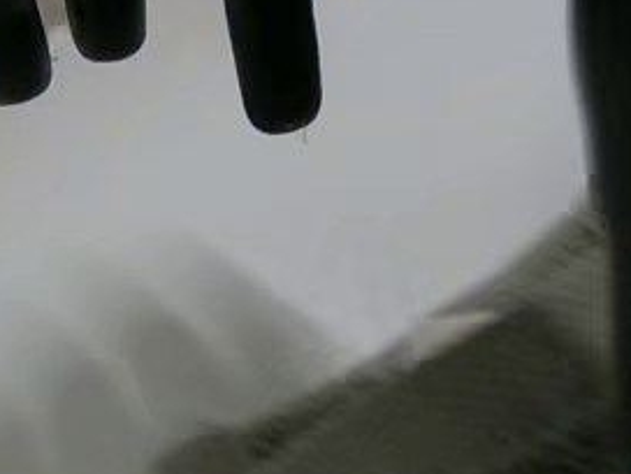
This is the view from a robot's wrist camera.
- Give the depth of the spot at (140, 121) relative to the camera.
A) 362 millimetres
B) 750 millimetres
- A)
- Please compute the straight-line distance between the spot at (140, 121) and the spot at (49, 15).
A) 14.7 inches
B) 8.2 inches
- B)
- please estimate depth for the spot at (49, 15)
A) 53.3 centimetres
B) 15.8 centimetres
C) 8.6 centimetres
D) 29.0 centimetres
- A)
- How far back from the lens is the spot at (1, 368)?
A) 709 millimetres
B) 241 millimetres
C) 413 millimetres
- B)
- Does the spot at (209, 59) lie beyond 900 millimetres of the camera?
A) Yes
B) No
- B)
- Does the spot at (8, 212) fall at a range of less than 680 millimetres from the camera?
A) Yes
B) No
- A)
